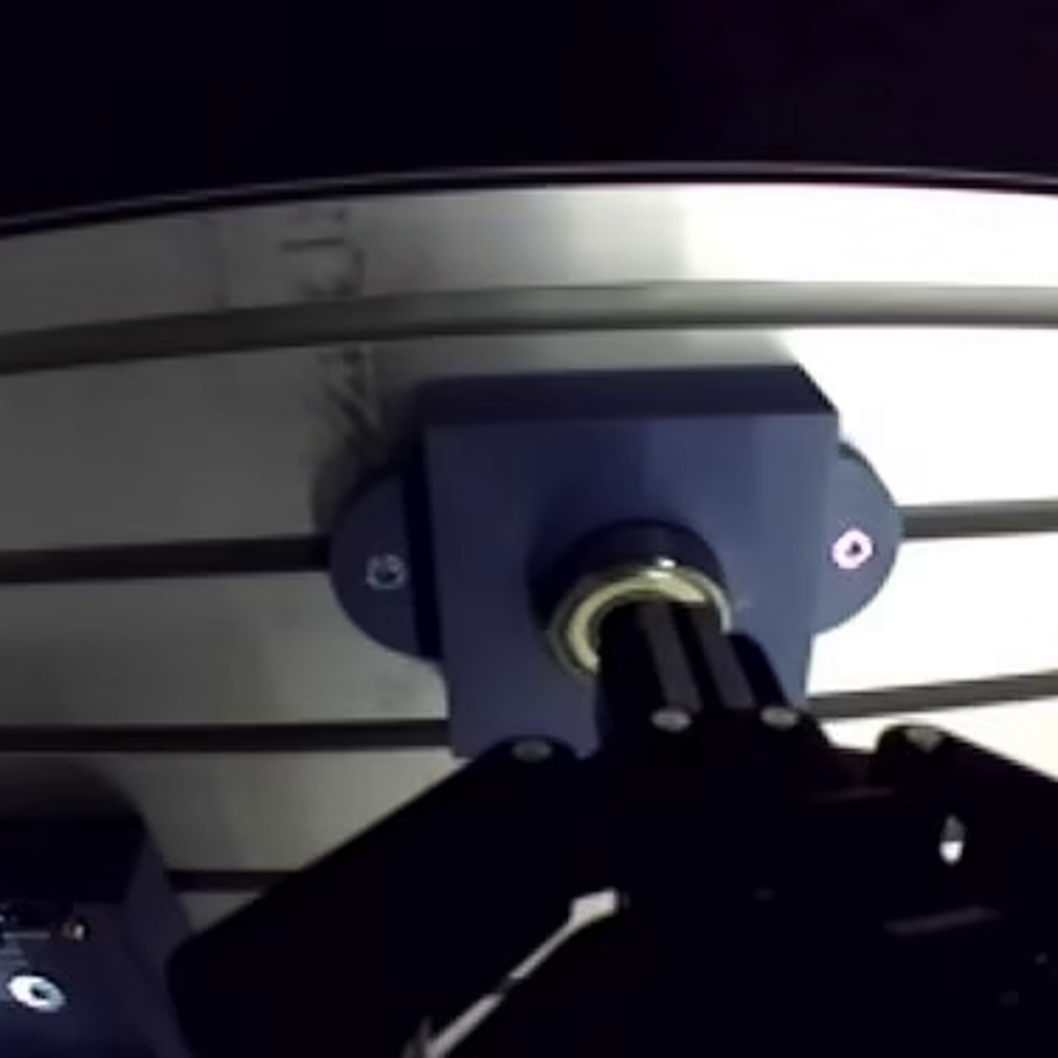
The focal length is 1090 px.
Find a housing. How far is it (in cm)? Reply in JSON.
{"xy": [626, 493], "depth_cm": 19.3}
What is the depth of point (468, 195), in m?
0.19
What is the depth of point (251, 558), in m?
0.23
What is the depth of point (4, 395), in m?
0.21
